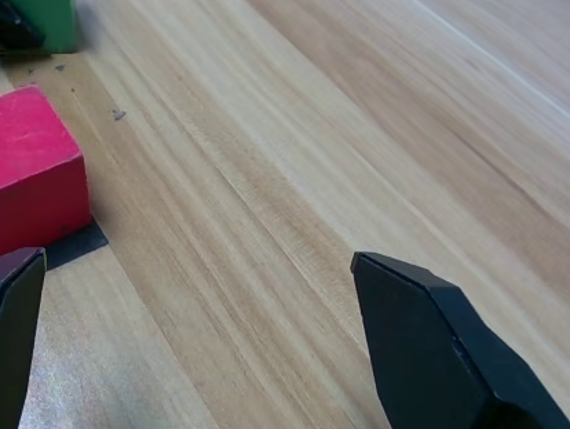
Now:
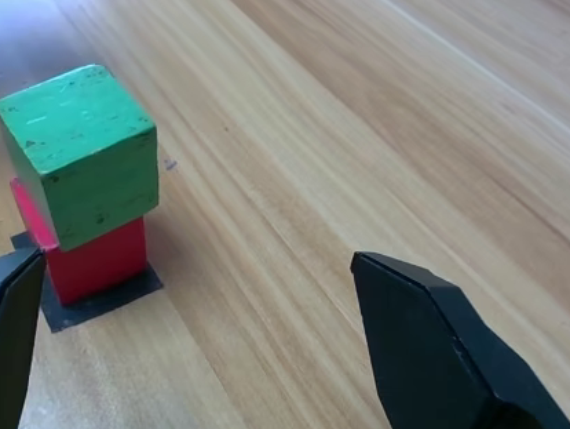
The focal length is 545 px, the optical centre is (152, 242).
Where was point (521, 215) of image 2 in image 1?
[482, 171]
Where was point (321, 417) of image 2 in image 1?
[277, 380]
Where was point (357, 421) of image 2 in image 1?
[314, 383]
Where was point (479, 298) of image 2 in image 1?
[441, 255]
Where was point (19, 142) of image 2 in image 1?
moved
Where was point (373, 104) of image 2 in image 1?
[334, 55]
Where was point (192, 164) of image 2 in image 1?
[141, 114]
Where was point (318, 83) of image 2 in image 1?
[277, 32]
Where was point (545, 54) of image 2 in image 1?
[507, 10]
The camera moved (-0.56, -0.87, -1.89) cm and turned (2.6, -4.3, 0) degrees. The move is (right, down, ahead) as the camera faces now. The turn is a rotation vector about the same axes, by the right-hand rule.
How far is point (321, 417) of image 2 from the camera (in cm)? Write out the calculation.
Same point in image 1: (277, 380)
Lens distortion: small
Corrected for the turn = (277, 380) rotated by (-2.6, 4.3, 0) degrees = (323, 410)
Parallax in y = 410 − 417 = -7 px, too small to triangulate
Depth by eye ≈ 19.3 cm
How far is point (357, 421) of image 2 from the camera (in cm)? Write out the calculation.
Same point in image 1: (314, 383)
Lens distortion: small
Corrected for the turn = (314, 383) rotated by (-2.6, 4.3, 0) degrees = (362, 414)
Parallax in y = 414 − 421 = -7 px, too small to triangulate
Depth by eye ≈ 19.2 cm
